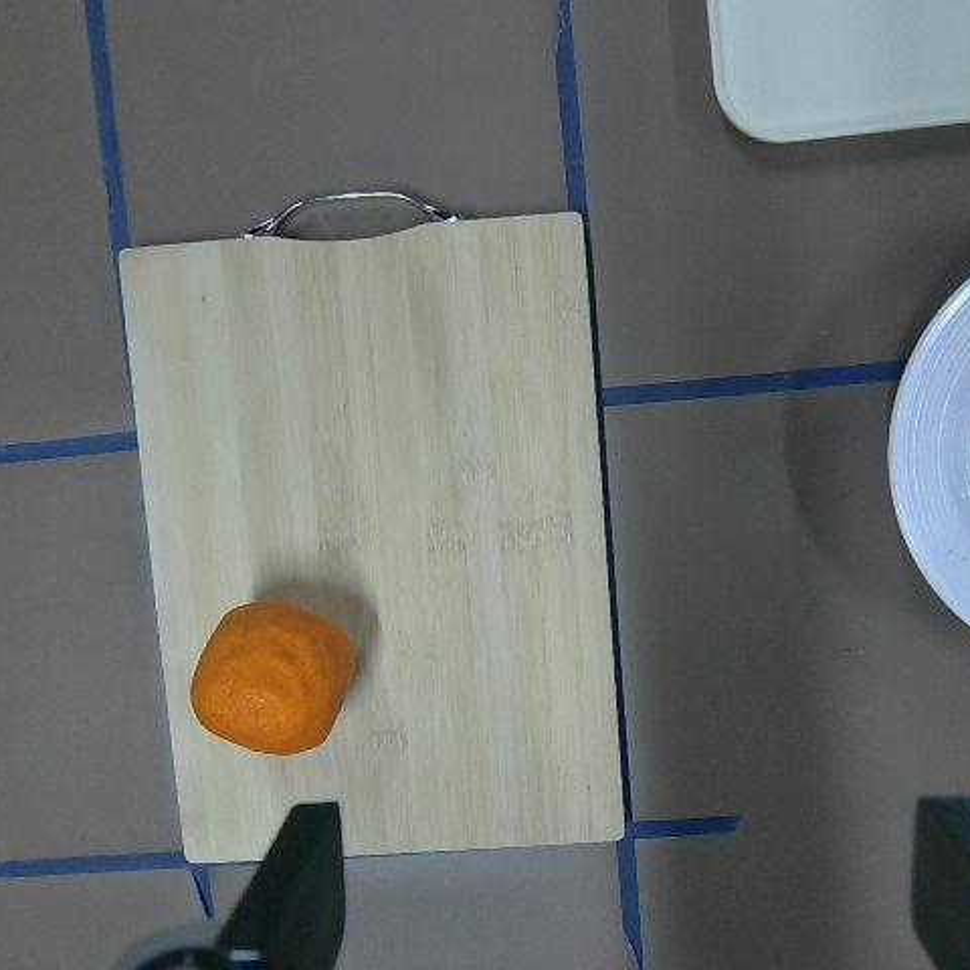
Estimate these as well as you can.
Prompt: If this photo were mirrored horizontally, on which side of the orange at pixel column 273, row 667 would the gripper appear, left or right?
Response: Left.

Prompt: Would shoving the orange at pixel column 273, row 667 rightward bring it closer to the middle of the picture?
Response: Yes.

